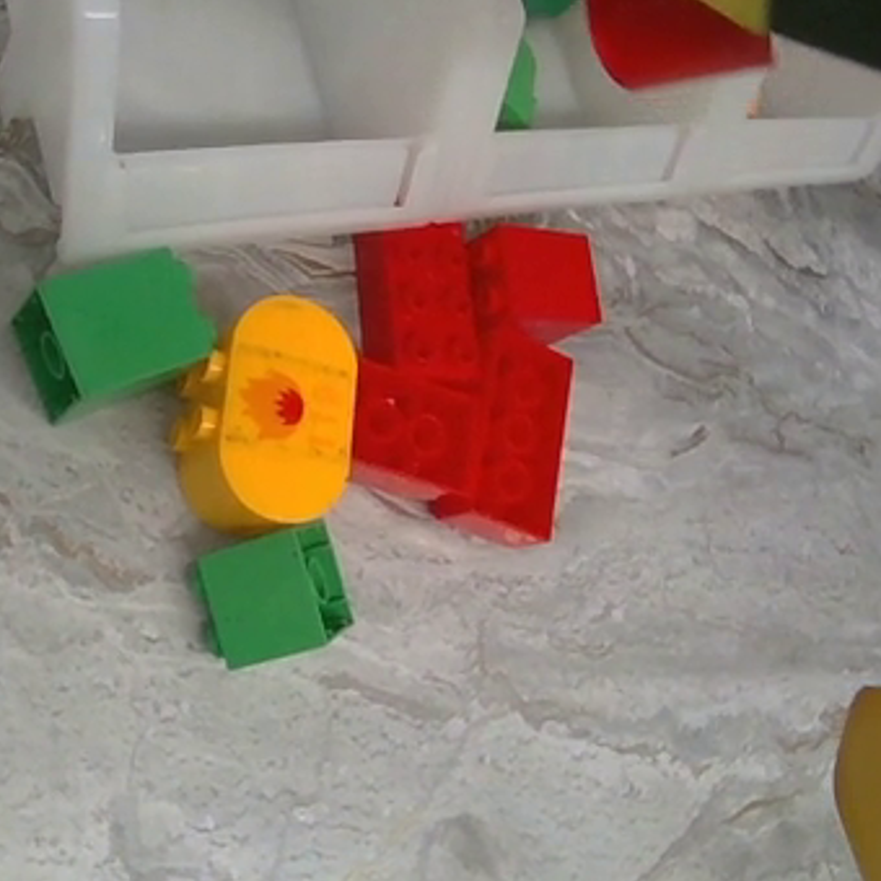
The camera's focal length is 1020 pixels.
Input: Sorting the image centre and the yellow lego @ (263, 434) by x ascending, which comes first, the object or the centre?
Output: the object
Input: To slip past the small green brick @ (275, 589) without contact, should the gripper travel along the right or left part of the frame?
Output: right
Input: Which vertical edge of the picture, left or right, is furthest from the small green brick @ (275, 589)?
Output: right
